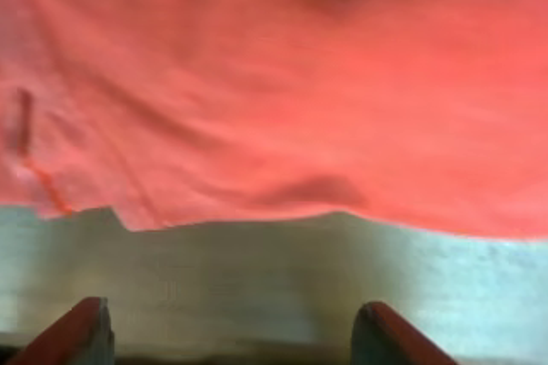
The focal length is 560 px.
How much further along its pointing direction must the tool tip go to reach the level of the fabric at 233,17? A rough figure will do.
8cm ahead.
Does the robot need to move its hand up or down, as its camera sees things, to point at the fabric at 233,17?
Go up.
